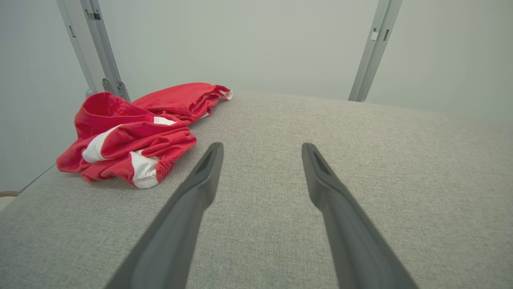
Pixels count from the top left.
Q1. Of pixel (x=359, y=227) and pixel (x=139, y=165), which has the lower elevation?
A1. Pixel (x=139, y=165).

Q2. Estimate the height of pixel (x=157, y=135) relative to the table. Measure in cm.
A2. 4.2 centimetres.

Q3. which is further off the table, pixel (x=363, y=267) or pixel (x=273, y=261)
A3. Pixel (x=363, y=267).

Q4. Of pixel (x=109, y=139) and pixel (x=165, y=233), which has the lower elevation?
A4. Pixel (x=109, y=139).

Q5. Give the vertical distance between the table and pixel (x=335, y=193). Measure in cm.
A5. 12.9 centimetres.

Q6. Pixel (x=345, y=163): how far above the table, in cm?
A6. 0.0 centimetres.

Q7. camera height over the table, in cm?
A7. 19.0 centimetres.

